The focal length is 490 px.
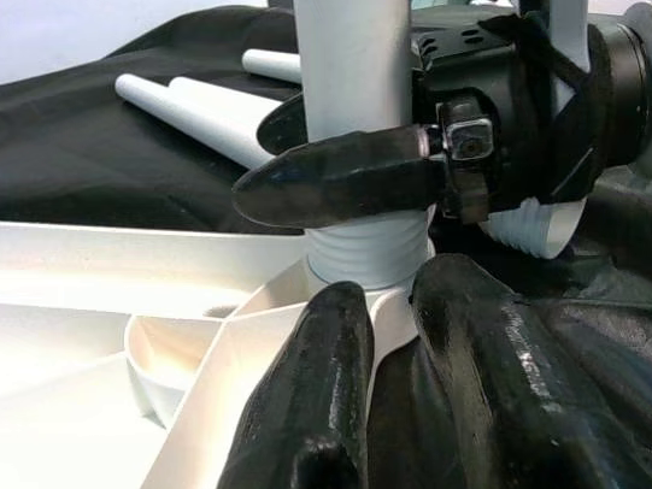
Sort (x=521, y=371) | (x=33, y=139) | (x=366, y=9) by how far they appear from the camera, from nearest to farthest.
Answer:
1. (x=521, y=371)
2. (x=366, y=9)
3. (x=33, y=139)

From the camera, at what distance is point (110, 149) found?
13.12 inches

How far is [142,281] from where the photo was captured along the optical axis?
0.213m

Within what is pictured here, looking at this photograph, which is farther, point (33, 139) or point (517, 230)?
point (33, 139)

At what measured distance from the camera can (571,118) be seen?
134 millimetres

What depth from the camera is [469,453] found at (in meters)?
0.069

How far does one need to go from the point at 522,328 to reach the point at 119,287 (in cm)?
18.8

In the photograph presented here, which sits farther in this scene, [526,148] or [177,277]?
[177,277]

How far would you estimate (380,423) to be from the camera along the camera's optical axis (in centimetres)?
14.3

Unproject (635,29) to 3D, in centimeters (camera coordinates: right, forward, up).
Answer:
(9.7, 14.5, 6.8)

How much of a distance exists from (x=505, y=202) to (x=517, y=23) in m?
0.054

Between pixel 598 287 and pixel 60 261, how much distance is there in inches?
8.90

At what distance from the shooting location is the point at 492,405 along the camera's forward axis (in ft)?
0.200

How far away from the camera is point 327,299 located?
0.291 feet

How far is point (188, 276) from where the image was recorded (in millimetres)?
207

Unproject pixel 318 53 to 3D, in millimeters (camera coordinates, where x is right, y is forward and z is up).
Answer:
(-2, 137, 54)

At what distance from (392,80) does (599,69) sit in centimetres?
6.0

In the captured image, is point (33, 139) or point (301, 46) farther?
point (33, 139)

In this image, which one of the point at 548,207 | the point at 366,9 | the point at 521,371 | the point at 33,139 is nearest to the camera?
the point at 521,371

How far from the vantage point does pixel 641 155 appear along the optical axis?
6.16 inches

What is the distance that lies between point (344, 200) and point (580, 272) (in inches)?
4.39

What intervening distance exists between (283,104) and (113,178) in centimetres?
14.7

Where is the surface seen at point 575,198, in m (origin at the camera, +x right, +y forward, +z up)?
(0.080, 0.151, 0.015)
